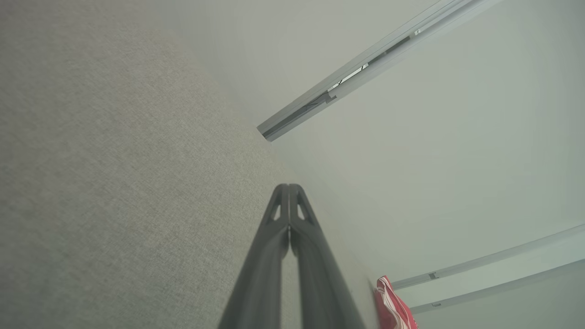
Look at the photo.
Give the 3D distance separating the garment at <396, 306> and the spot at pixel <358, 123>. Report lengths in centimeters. Approximately 47.7 centimeters.
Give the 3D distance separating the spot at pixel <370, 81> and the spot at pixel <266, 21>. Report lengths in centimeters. Approximately 31.5 centimeters.
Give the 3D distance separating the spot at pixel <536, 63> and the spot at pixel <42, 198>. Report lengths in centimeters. Approximately 93.2 centimeters.
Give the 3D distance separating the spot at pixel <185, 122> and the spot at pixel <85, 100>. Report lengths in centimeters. Approximately 9.2 centimeters.
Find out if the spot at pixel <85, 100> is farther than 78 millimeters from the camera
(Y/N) Y.
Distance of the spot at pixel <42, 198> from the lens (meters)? 0.121 meters, roughly.
